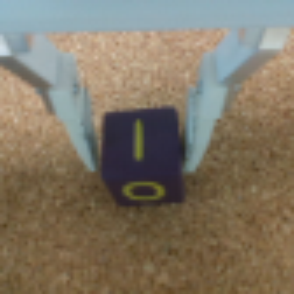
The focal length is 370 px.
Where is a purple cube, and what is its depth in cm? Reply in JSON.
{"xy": [141, 162], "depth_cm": 16.2}
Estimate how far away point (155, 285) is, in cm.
16.7
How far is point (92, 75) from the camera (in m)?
0.23
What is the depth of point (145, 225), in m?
0.18
